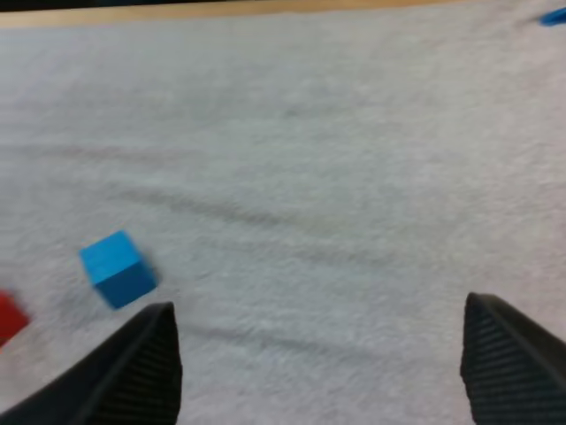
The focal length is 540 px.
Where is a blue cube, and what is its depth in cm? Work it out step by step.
Pixel: (118, 272)
Edge pixels: (102, 240), (134, 299)
Apparent span = sqrt((134 - 102)^2 + (299 - 240)^2) = 67 px
Real span: about 5.3 cm
Depth = focal length * real span / apparent span = 540 * 5.3 / 67 = 42.7 cm
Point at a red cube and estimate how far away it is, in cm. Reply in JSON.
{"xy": [14, 320], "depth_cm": 42.6}
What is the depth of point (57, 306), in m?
0.440
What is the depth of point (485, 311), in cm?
10.0
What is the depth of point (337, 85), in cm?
57.1
